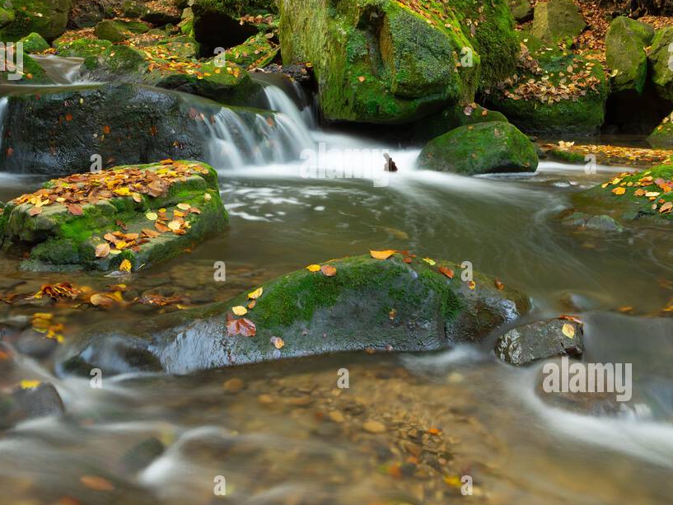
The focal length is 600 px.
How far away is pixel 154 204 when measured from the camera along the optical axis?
5.62 meters

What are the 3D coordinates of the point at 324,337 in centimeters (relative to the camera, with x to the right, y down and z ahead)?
(-7, 52, 381)

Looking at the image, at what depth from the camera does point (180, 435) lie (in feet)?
9.92

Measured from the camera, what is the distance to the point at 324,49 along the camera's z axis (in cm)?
1024

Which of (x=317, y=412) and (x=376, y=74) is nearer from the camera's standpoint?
(x=317, y=412)

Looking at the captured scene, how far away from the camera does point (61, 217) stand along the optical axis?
497cm

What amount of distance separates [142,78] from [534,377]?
8.97 meters

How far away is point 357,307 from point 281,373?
68 cm

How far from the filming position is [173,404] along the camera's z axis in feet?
10.8

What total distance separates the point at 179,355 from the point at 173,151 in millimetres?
5802

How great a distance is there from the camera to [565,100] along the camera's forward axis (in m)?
12.9

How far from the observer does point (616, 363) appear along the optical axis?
12.6 feet

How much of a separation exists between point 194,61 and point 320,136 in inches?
176

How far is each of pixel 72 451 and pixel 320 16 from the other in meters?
8.82

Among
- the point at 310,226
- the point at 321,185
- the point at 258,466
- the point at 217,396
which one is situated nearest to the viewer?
the point at 258,466

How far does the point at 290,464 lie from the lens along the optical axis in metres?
2.81

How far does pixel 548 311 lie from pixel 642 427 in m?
1.31

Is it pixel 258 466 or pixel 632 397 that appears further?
pixel 632 397

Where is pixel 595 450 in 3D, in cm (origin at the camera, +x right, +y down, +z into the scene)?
(132, 100, 312)

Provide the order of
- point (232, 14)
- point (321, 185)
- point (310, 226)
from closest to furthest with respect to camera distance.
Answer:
1. point (310, 226)
2. point (321, 185)
3. point (232, 14)

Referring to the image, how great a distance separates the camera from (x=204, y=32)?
1574 cm

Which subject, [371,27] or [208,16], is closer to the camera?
[371,27]

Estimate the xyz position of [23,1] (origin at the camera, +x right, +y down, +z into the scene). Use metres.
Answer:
(-9.45, -7.59, 17.64)
